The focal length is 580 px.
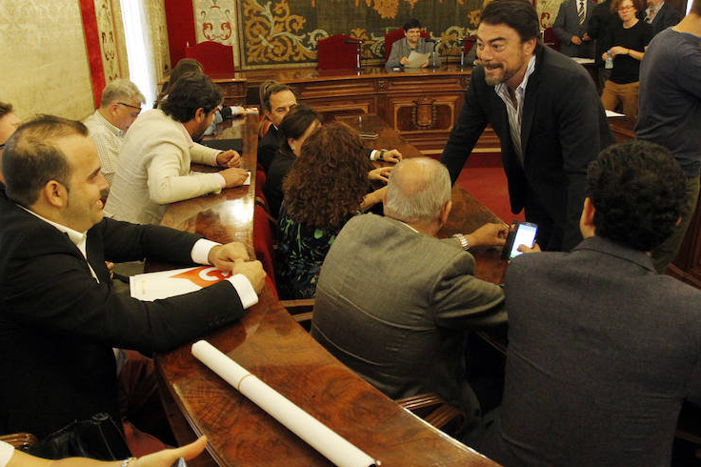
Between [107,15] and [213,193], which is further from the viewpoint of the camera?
[107,15]

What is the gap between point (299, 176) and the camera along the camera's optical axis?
233 centimetres

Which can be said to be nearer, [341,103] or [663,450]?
[663,450]

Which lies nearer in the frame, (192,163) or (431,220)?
(431,220)

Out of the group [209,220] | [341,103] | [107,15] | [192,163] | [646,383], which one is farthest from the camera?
[341,103]

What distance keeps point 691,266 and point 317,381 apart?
11.1ft

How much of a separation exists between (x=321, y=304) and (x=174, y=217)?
882mm

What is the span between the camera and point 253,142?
12.7 ft

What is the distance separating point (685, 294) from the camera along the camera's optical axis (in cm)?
113

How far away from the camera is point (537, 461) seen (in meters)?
1.31

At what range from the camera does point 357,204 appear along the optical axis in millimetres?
2322

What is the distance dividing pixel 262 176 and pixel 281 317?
2.35 meters

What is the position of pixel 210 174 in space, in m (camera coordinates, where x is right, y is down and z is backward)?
(-0.63, -0.26, -2.57)

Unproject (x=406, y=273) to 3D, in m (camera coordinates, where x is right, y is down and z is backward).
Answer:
(0.15, 0.10, -1.50)

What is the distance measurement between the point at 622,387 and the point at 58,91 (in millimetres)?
3431

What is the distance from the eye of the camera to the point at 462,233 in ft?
7.62

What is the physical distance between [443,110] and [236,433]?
6079mm

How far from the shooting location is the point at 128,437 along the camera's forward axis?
199 cm

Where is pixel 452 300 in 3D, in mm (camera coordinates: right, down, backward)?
(261, 171, -1467)

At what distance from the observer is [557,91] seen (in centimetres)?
216

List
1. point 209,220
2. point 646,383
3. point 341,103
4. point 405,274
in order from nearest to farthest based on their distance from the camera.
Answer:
point 646,383, point 405,274, point 209,220, point 341,103

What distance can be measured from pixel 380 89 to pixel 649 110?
4.32m

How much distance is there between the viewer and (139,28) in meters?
6.27
